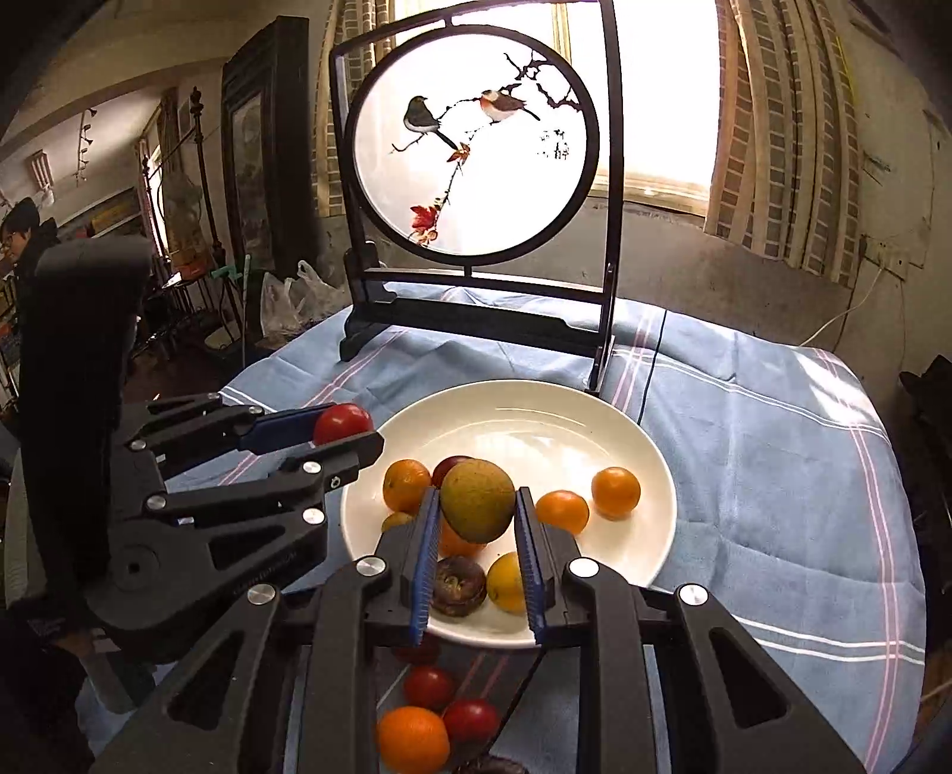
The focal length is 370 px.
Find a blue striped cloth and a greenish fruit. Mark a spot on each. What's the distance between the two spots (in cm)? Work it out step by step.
Blue striped cloth: at (765, 517), depth: about 24.2 cm
Greenish fruit: at (477, 493), depth: about 11.0 cm
Gap across the image: about 26.6 cm
Depth gap = 24.2 - 11.0 = 13.2 cm
Distance = sqrt(gap across the image^2 + depth gap^2) = sqrt(26.6^2 + 13.2^2) = 29.7 cm
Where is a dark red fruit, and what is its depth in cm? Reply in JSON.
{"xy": [428, 686], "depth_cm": 16.0}
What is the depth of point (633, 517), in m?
0.254
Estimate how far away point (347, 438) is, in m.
0.152
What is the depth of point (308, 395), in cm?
42.3
